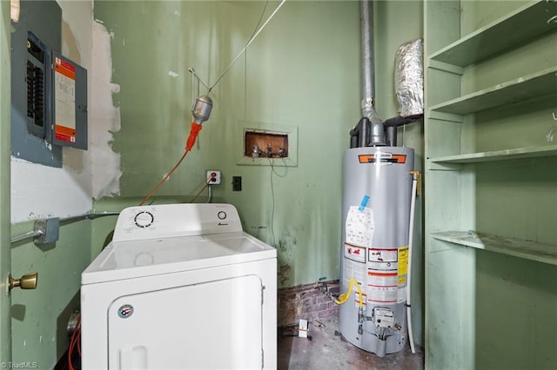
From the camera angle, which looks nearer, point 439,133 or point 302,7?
point 439,133

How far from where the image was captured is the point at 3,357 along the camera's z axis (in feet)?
1.70

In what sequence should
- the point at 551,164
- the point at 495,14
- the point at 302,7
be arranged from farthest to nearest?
the point at 302,7, the point at 495,14, the point at 551,164

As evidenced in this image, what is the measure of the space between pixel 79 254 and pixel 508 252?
7.07ft

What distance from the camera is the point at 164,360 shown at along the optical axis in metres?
0.83

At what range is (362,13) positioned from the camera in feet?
6.36

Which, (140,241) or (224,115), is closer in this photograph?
(140,241)

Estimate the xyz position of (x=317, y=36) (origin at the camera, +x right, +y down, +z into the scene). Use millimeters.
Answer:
(333, -1284, 2006)

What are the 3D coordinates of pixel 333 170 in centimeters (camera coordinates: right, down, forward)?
(49, -13, 206)

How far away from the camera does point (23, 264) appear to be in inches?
33.2

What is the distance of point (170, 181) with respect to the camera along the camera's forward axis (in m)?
1.59

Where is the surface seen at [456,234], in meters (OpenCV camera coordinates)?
(1.04, 0.29, 1.36)

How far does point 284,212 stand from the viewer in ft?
6.24

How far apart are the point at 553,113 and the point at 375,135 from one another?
81 centimetres

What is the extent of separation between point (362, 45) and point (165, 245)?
208 cm

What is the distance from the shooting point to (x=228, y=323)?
93 cm

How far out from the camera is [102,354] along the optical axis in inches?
29.7

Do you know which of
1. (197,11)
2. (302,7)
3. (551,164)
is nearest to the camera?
(551,164)

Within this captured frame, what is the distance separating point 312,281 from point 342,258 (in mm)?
425

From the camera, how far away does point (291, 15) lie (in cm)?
191

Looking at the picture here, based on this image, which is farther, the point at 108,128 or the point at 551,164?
the point at 108,128

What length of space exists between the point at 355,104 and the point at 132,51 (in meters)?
1.76

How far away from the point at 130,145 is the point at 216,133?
56 centimetres
